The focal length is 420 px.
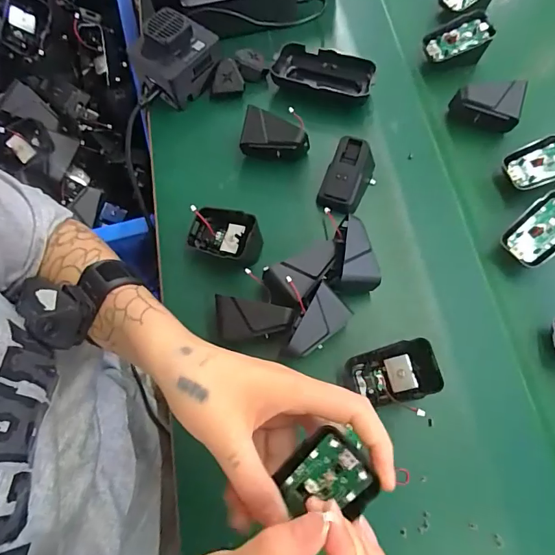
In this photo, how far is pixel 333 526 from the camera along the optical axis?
0.189 meters

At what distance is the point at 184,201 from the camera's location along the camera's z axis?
0.432m

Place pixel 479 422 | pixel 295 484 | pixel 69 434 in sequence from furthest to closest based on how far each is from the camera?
pixel 479 422 → pixel 69 434 → pixel 295 484

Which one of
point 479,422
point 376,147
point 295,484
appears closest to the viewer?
point 295,484

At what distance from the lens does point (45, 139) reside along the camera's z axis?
484mm

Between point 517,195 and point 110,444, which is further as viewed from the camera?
point 517,195

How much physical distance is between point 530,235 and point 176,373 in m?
0.335

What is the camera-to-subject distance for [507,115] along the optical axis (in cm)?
43.5

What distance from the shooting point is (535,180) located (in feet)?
1.348

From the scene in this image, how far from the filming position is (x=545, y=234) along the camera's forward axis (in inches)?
15.16

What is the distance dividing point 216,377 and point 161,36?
1.238 ft

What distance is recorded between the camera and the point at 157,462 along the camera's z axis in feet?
1.266

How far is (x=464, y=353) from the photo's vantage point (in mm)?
397

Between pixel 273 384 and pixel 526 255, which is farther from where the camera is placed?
pixel 526 255

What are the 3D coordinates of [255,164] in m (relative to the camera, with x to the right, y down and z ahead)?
(-0.024, -0.122, 0.462)

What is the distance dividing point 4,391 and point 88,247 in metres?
0.141

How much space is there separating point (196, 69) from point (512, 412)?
0.466 meters

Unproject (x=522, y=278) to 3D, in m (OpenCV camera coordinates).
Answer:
(0.232, 0.001, 0.399)

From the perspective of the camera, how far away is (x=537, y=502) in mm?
347

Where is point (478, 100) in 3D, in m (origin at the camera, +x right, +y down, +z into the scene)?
(0.203, -0.178, 0.433)

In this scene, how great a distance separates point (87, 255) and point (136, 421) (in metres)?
0.170

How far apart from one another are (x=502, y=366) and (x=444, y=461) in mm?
102
